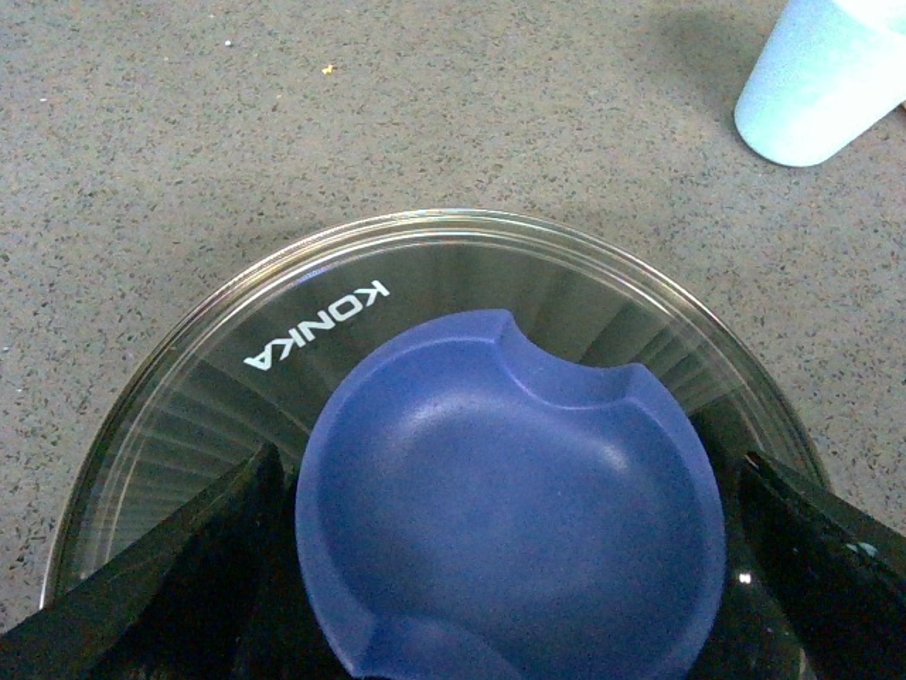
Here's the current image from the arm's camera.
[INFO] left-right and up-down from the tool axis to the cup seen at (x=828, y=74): right 163 mm and up 50 mm
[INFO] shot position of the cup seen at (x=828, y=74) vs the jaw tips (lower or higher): higher
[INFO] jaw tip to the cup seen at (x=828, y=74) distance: 268 mm
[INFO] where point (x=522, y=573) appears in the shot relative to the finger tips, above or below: below
